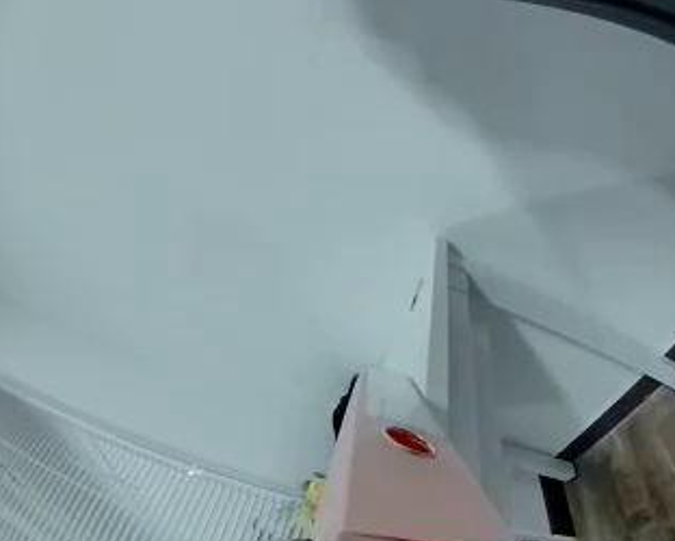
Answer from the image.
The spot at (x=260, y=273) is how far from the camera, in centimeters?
79 cm
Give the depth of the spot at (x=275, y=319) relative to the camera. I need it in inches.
33 in
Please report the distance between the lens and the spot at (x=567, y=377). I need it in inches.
26 in
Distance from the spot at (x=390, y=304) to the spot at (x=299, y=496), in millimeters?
526 mm
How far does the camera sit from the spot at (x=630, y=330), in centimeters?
56 cm
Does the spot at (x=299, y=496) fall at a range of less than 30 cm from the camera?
no
